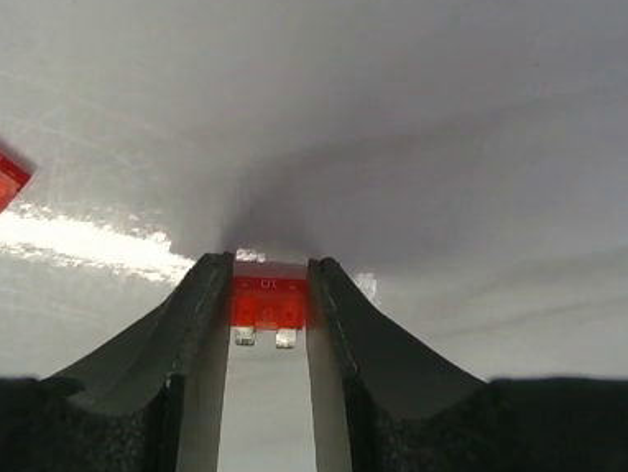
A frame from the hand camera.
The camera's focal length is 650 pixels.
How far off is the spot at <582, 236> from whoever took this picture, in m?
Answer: I'd say 0.157 meters.
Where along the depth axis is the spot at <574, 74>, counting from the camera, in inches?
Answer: Roughly 5.4 inches from the viewpoint.
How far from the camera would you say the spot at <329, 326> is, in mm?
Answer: I'd say 102 millimeters.
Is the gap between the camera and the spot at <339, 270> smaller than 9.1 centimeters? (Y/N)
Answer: N
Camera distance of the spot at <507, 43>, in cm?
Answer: 13.4 centimeters or so.
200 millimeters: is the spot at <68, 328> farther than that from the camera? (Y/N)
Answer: N
